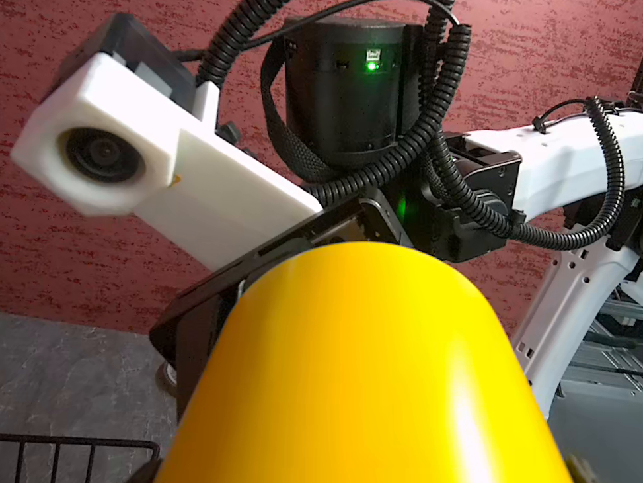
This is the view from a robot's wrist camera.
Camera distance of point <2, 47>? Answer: 63.2 cm.
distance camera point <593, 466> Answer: 61.5 cm.
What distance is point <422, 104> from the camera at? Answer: 21.3 cm.
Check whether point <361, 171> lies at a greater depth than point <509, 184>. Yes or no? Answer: No.
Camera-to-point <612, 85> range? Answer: 65.1 cm.
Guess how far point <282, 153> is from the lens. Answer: 22.0 cm.
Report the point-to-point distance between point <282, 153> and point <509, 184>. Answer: 14.0 cm.
